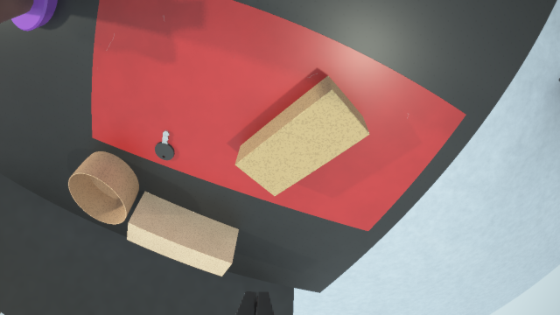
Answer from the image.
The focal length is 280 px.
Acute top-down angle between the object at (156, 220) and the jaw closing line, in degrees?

26°

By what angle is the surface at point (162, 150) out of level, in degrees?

0°

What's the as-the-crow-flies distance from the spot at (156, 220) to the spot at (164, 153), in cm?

10.0 cm

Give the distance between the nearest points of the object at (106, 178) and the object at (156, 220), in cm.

0.8 cm

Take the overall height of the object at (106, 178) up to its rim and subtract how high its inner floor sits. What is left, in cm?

4.8 cm

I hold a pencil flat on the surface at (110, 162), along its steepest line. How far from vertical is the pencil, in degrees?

4°

